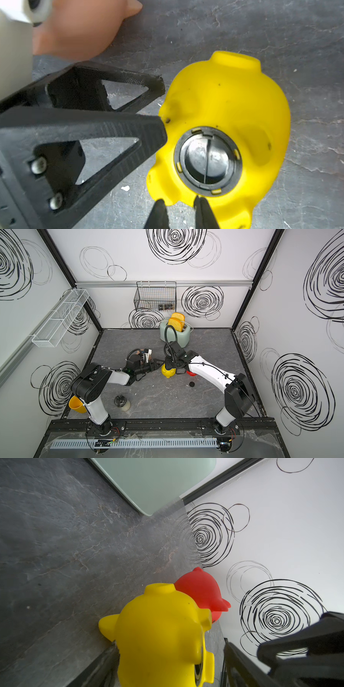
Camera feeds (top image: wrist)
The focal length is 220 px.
Centering the claw on the yellow pig @ column 226, row 127 means moving it 2.8 centimetres to the right and 0.4 centimetres up.
Measured left/right from the fingertips, the round plug @ column 207, row 159 sits 1.7 centimetres to the right.
Depth-wise, along the approach, the round plug @ column 207, row 159 lies in front of the fingers by 4.9 centimetres.
The gripper's remaining advance to be level with the yellow pig @ column 226, row 127 is 5.0 centimetres.
